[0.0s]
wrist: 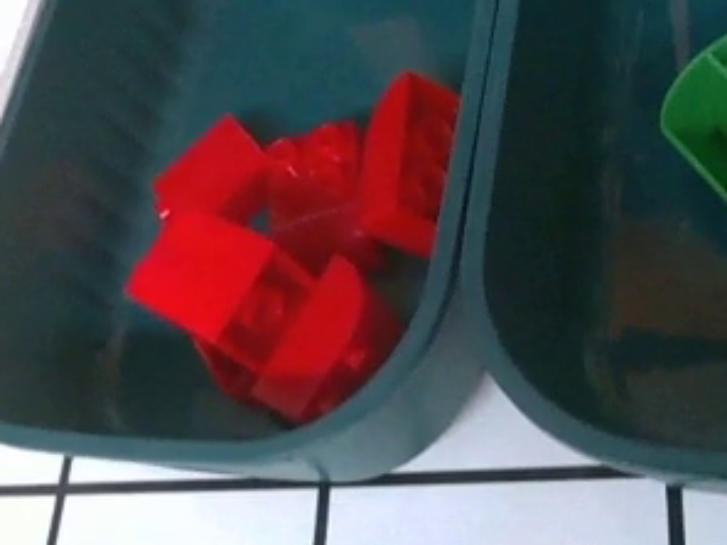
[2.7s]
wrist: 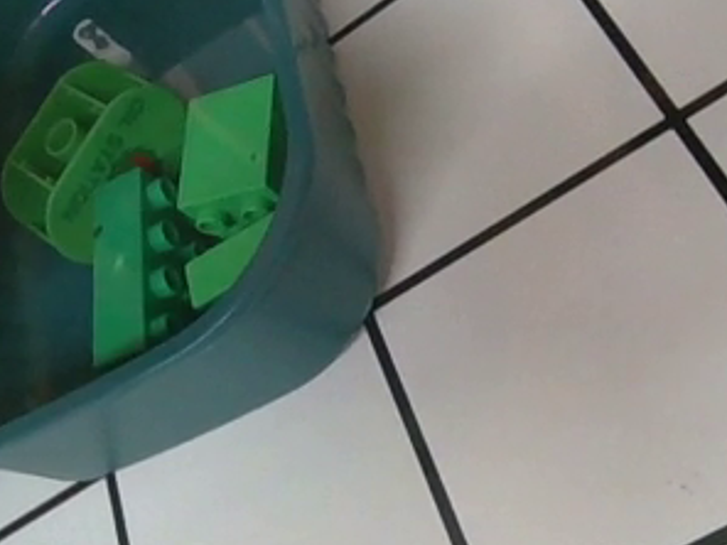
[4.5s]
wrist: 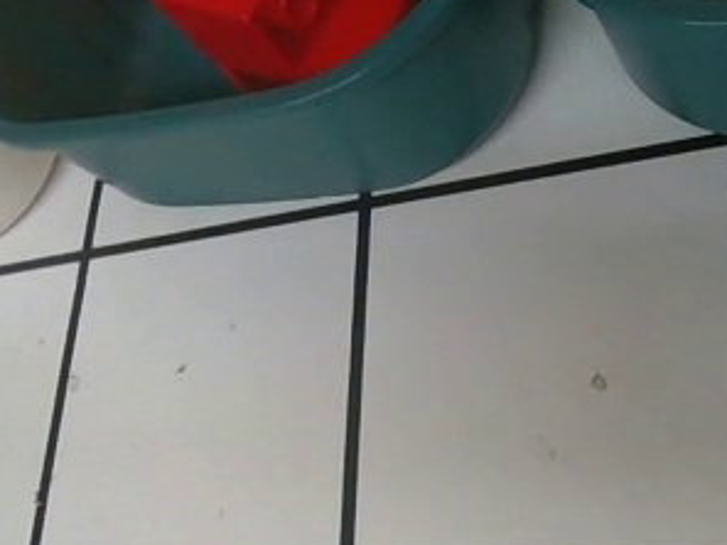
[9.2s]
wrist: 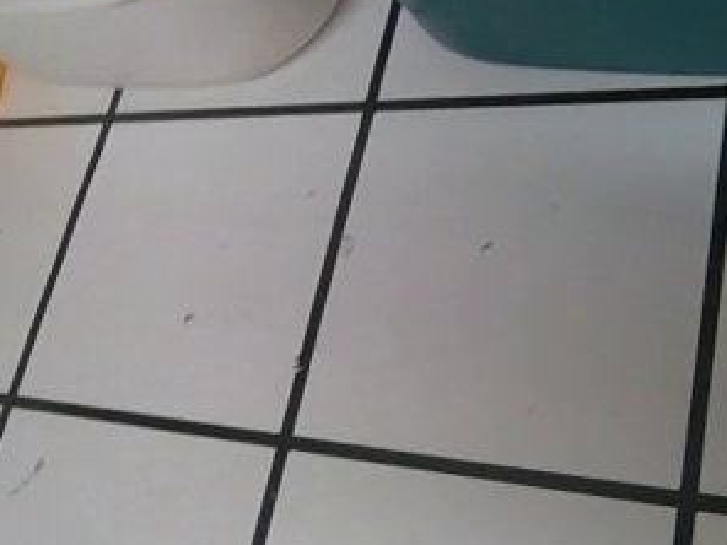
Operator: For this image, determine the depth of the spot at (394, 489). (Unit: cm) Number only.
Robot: 23.0
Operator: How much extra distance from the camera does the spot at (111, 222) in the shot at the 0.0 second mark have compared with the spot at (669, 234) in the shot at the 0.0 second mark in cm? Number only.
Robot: 7.5
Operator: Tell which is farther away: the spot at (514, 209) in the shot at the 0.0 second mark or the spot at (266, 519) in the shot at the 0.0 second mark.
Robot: spot at (266, 519) in the shot at the 0.0 second mark
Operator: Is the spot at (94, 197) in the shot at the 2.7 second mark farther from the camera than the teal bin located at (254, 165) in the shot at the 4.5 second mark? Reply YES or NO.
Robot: YES.
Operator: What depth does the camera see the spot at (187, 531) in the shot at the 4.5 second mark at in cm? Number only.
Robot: 25.5
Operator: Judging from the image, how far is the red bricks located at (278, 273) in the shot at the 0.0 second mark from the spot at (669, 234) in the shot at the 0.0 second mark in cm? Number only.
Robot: 10.9
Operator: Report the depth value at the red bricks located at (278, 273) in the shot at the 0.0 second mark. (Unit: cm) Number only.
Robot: 26.3
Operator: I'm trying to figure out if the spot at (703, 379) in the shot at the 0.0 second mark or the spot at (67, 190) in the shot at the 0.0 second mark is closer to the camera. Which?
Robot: spot at (703, 379) in the shot at the 0.0 second mark
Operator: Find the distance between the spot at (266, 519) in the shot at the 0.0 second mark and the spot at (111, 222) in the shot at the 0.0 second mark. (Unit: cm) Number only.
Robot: 12.4
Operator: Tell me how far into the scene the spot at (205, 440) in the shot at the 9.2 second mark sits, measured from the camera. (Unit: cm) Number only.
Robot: 25.9
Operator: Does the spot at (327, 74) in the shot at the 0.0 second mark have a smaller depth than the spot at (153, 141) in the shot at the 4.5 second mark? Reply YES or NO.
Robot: NO.
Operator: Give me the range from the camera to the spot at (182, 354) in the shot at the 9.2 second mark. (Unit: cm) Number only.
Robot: 27.4
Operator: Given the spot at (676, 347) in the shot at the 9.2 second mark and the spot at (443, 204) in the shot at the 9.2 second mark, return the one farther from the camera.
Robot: spot at (443, 204) in the shot at the 9.2 second mark
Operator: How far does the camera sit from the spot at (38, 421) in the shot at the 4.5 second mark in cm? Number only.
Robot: 29.3
